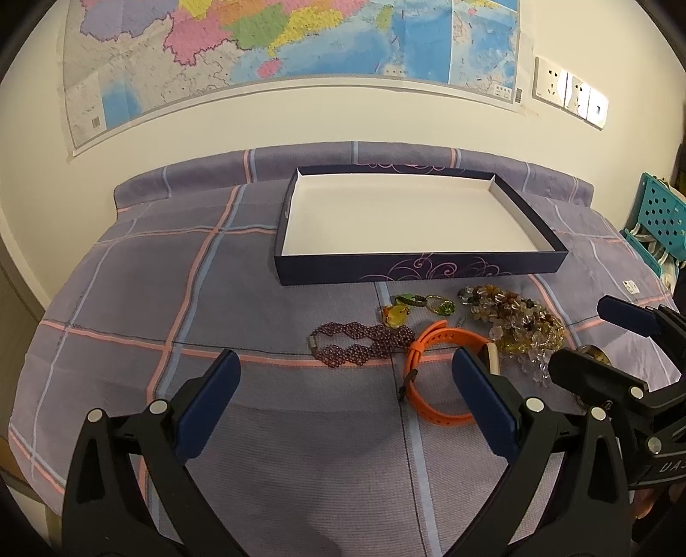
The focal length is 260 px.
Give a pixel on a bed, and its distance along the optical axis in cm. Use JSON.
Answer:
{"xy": [129, 274], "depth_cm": 21.8}

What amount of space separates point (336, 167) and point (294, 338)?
0.24 m

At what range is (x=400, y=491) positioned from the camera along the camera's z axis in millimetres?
104

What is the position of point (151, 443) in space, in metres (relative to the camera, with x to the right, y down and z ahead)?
(-0.052, 0.045, 0.045)

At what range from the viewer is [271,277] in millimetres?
222

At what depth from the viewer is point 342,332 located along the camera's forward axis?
0.18 metres

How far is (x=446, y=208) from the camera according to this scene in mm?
305

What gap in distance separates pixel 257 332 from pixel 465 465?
166 mm

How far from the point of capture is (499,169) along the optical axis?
386mm

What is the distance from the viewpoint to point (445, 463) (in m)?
0.11

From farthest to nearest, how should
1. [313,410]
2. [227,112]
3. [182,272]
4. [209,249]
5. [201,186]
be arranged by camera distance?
[201,186] → [227,112] → [209,249] → [182,272] → [313,410]

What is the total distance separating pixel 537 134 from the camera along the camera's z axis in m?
0.35

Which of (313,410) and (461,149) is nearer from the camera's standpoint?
(313,410)

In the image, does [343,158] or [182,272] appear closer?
[182,272]

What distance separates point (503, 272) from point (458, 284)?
53 mm

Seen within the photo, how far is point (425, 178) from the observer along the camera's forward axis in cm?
33.7

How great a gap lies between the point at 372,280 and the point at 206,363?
0.476ft

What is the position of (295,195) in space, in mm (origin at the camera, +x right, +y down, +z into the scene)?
(-61, -99, 309)
